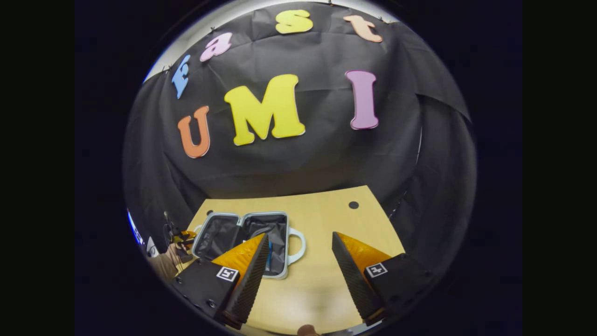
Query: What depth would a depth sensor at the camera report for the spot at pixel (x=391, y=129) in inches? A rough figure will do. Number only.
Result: 24
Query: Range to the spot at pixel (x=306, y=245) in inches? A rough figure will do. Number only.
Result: 21
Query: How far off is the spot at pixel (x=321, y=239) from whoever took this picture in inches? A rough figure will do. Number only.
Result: 21
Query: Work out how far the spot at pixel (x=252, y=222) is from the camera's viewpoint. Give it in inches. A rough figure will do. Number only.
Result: 25
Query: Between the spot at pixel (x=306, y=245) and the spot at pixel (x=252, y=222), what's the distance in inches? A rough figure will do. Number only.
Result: 11
